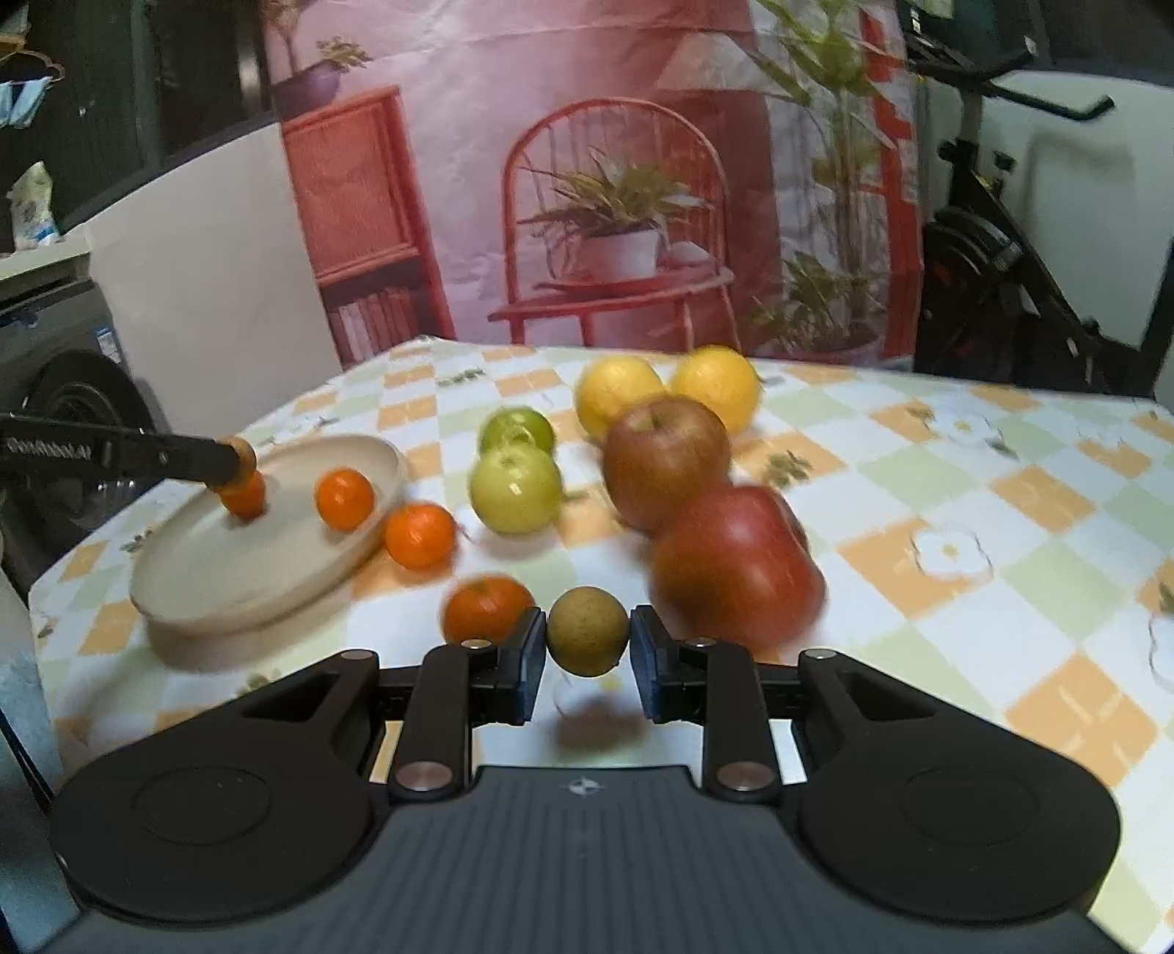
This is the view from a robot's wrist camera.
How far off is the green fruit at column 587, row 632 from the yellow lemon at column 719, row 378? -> around 21.4 centimeters
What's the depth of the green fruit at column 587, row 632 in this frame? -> around 13.7 centimeters
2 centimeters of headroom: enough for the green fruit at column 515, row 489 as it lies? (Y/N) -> N
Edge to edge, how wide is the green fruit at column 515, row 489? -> around 4.7 centimeters
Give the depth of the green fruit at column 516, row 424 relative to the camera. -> around 30.6 centimeters
